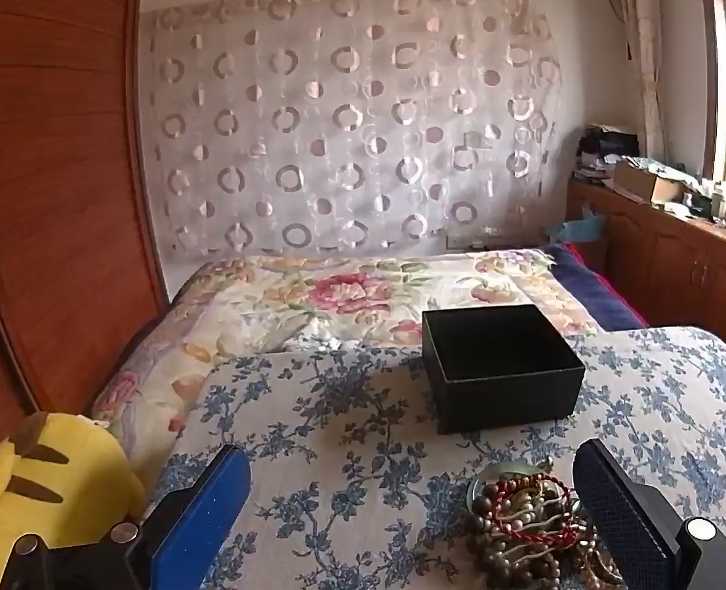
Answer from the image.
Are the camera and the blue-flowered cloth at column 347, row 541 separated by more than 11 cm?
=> Yes.
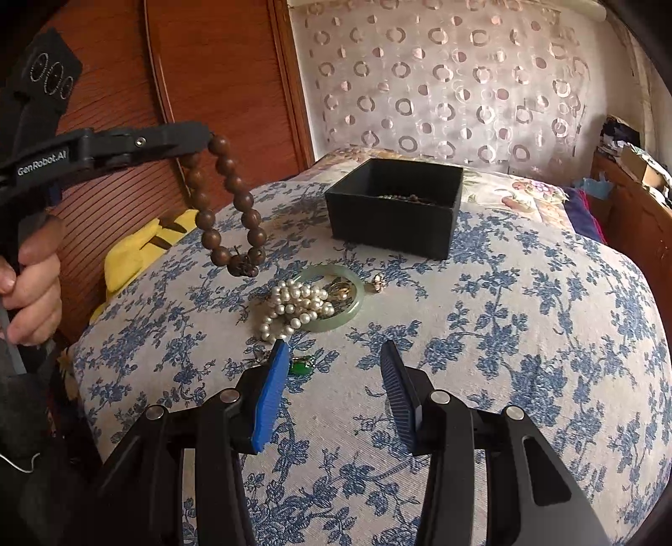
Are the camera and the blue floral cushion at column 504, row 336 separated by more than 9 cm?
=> Yes.
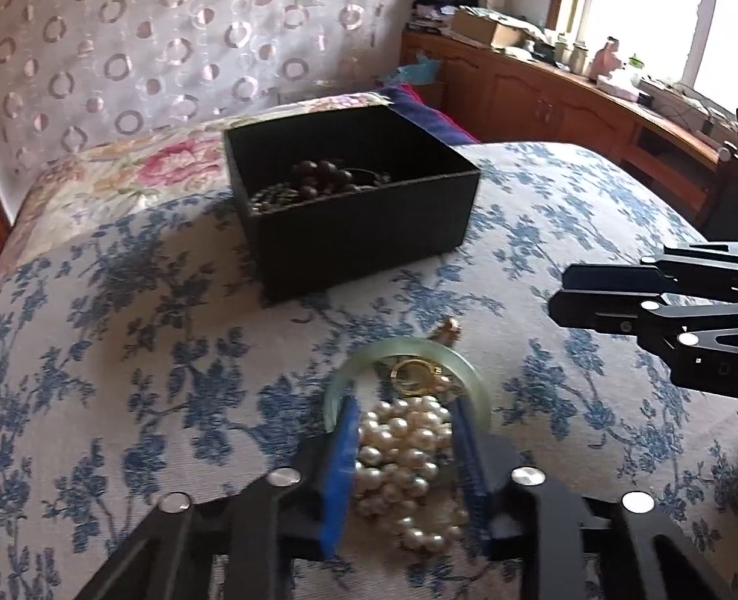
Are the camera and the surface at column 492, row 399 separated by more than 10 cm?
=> Yes.
